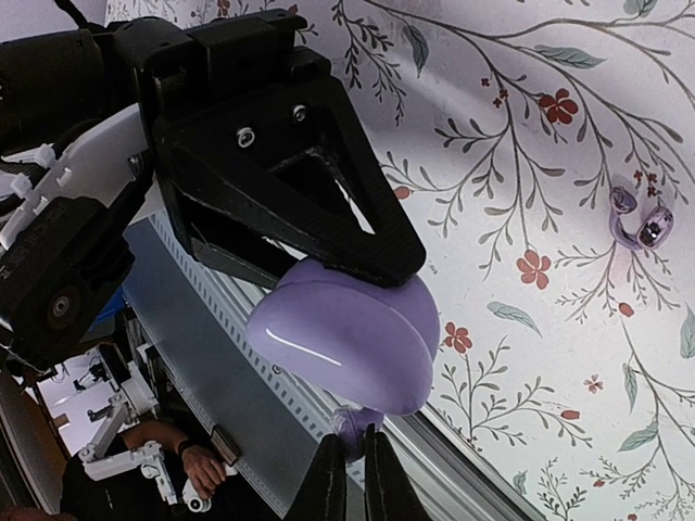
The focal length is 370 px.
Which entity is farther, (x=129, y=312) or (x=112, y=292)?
(x=129, y=312)

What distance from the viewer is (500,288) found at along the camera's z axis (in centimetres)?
17.2

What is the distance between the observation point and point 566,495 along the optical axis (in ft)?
0.587

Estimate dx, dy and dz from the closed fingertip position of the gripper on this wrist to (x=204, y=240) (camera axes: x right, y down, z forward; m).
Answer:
(-0.053, -0.059, 0.033)

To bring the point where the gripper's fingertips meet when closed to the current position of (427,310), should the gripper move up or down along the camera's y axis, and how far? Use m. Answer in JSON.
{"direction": "up", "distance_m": 0.038}

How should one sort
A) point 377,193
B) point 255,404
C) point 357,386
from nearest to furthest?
point 357,386 < point 377,193 < point 255,404

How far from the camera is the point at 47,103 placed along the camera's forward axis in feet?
0.378

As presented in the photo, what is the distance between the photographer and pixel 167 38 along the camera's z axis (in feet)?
0.305

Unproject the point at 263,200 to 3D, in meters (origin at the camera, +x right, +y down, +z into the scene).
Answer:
(-0.023, -0.015, 0.096)

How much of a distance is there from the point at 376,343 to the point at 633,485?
21.3cm

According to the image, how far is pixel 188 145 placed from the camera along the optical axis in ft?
0.308

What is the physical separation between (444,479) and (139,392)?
931 millimetres

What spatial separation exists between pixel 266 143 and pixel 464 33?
4.09 inches

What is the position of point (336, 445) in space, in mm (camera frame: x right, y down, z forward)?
(-3, 47, 84)

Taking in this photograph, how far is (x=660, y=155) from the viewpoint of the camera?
104 mm

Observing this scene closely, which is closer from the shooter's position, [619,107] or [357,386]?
[357,386]

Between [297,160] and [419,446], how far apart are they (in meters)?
0.233

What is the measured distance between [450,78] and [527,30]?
0.043 meters

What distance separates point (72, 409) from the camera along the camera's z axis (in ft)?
8.780

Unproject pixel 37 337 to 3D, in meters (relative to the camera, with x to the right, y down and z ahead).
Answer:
(-0.093, 0.024, 0.082)

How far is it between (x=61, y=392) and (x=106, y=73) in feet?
13.355

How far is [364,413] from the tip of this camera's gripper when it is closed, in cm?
1.1

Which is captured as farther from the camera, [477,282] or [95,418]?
[95,418]

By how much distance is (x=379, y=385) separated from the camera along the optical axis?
2.90 inches

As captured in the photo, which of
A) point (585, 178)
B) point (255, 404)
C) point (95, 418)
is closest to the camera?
point (585, 178)

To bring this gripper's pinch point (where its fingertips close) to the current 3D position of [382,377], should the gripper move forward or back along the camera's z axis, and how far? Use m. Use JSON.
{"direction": "back", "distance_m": 0.020}

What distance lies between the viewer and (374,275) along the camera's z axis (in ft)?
0.314
